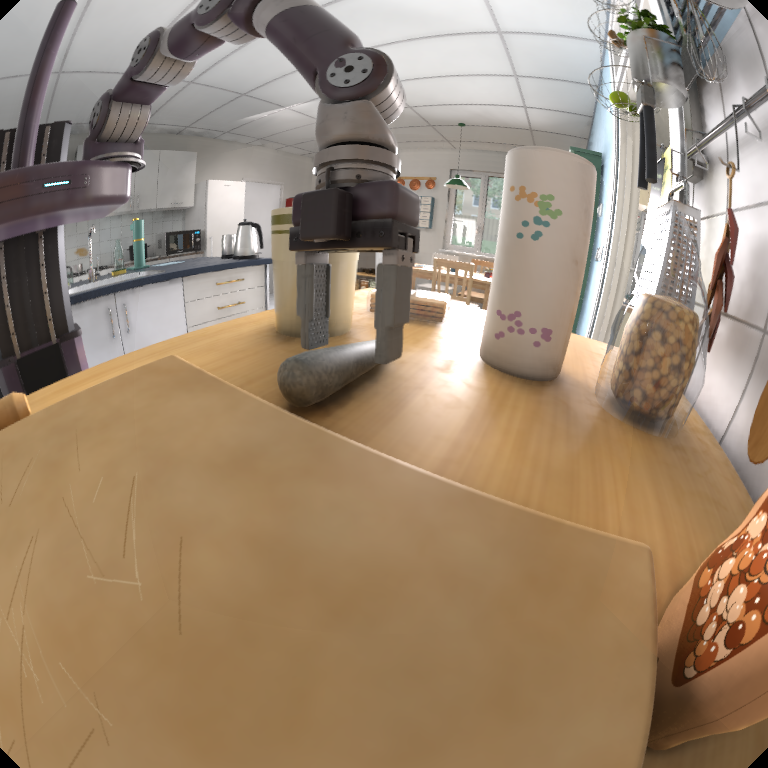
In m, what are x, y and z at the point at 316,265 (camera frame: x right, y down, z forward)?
(-0.057, -0.099, 0.250)

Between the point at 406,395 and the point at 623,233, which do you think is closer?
the point at 406,395

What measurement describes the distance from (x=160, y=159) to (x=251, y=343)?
4248mm

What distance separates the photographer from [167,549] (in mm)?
69

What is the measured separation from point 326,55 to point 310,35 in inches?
1.49

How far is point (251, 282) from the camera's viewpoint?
182.6 centimetres

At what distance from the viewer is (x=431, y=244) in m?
4.63

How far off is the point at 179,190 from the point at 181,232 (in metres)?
0.66

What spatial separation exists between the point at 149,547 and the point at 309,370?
0.15 m

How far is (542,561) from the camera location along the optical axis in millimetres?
78

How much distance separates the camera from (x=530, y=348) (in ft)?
0.96

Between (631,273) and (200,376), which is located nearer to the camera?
(200,376)

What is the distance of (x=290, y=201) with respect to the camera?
4801 mm

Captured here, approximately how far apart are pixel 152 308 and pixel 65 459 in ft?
5.37

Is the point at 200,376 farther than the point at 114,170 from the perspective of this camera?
No

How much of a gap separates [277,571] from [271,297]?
5.54 m

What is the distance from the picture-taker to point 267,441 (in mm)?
123

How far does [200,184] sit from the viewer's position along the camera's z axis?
303.9cm

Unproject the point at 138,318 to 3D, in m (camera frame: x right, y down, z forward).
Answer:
(-1.217, -0.325, 1.231)

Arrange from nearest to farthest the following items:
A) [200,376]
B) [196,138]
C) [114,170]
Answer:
[200,376], [114,170], [196,138]

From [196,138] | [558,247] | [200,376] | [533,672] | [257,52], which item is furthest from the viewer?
[196,138]

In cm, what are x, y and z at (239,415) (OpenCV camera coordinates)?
(-6.7, 1.5, 13.8)

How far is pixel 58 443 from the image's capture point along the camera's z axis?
3.68 inches
